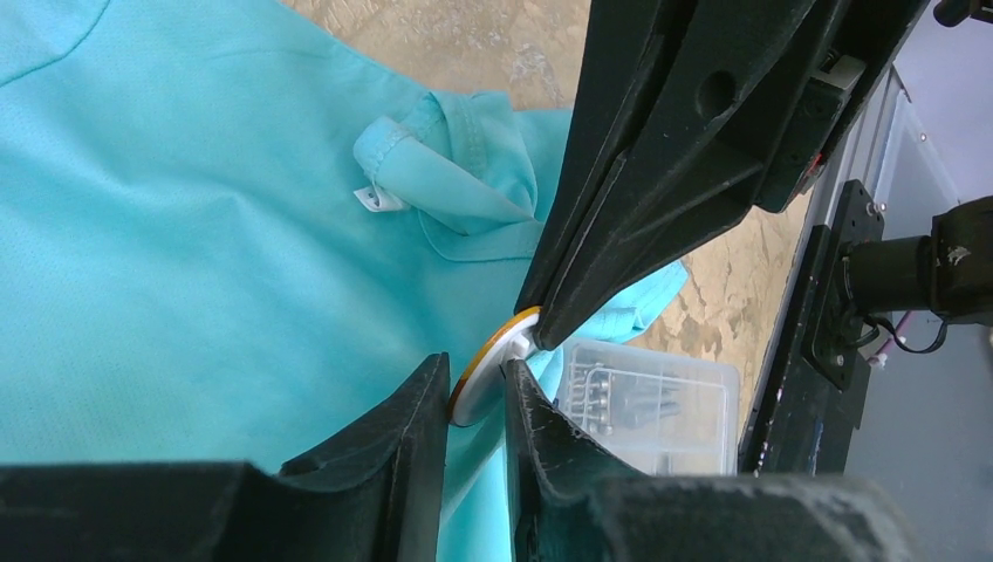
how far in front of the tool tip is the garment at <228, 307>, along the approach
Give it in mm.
38 mm
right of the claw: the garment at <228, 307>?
No
